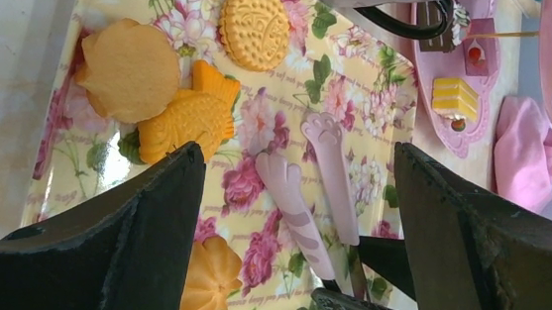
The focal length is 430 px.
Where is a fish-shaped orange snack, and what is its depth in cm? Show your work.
Location: (196, 118)
Edges: (170, 103), (218, 147)
Apparent size = sqrt((218 - 170)^2 + (147 - 103)^2) = 65 px
True size: about 3.1 cm
Distance = focal length * true size / apparent size = 430 * 3.1 / 65 = 20.5 cm
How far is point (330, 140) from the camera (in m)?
0.29
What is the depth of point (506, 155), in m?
0.61
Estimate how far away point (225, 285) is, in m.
0.22
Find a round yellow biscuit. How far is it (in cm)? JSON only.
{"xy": [255, 19], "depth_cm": 23.3}
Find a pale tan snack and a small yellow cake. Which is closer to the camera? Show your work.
Pale tan snack: pixel (129, 72), depth: about 17.3 cm
Small yellow cake: pixel (456, 105), depth: about 41.9 cm
Depths: 17.3 < 41.9
Closer: pale tan snack
